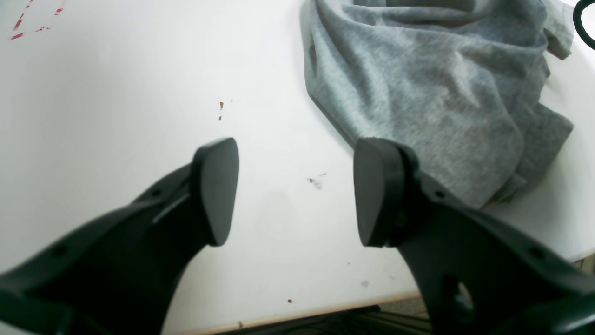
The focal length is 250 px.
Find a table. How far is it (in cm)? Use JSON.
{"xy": [116, 116], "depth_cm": 25.9}
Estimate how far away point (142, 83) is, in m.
0.278
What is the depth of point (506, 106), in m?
0.232
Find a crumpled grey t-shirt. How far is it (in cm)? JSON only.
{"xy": [432, 93], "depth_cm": 22.6}
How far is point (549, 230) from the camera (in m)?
0.195
